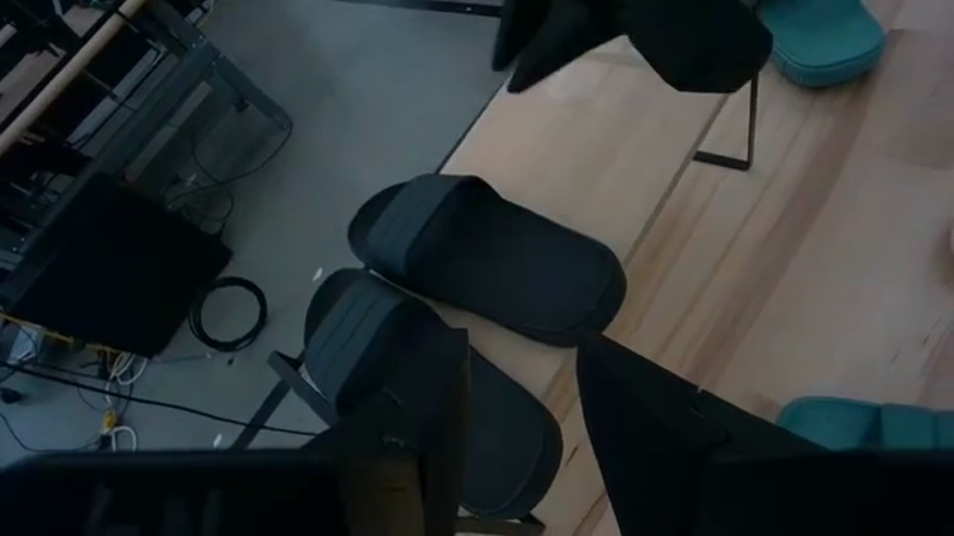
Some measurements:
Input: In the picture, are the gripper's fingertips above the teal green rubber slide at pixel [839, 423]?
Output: Yes.
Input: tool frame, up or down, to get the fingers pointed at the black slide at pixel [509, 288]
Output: You'd move down.
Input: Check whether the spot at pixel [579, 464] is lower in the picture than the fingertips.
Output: Yes.
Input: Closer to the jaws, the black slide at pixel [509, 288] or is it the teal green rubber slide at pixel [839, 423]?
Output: It's the black slide that's closer.
